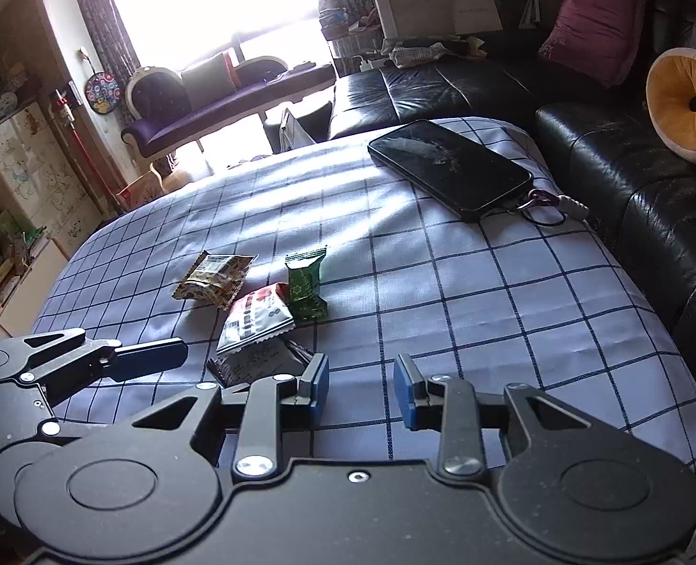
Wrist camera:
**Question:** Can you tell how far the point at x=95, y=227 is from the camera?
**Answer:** ~226.0 centimeters

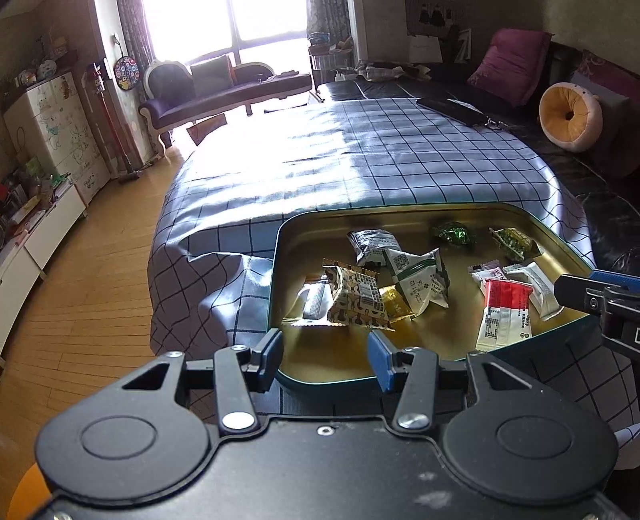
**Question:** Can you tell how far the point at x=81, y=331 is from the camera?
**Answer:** ~100.4 centimeters

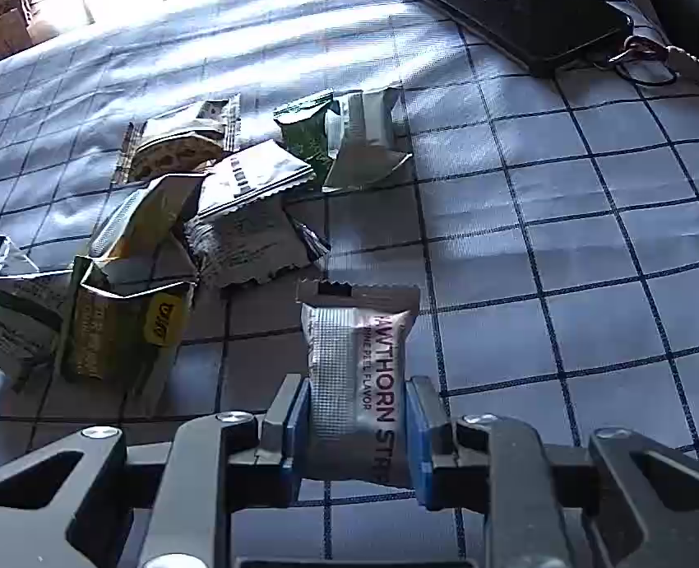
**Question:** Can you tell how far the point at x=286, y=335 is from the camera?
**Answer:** ~23.3 centimeters

